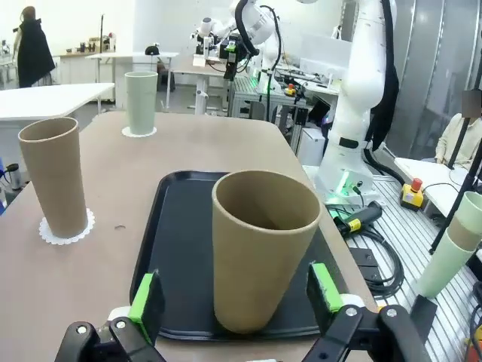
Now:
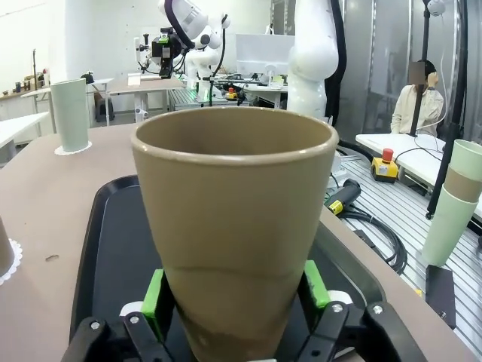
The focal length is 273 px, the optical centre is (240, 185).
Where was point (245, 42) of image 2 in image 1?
[311, 42]
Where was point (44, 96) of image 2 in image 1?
[108, 60]
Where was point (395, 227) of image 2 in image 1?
[402, 253]
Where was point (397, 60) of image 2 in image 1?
[458, 82]
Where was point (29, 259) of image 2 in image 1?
[101, 225]
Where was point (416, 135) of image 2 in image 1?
[453, 167]
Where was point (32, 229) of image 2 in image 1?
[103, 201]
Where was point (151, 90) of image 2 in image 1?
[214, 74]
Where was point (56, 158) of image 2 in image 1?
[124, 139]
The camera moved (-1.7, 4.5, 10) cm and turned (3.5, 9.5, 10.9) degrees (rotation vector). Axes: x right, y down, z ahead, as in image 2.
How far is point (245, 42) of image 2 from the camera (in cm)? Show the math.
Same point in image 1: (311, 42)
Lens distortion: too large to triangulate
Depth ≈ 212.5 cm
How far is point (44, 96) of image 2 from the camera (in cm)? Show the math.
Same point in image 1: (108, 60)
Lens distortion: too large to triangulate
Depth ≈ 253.4 cm
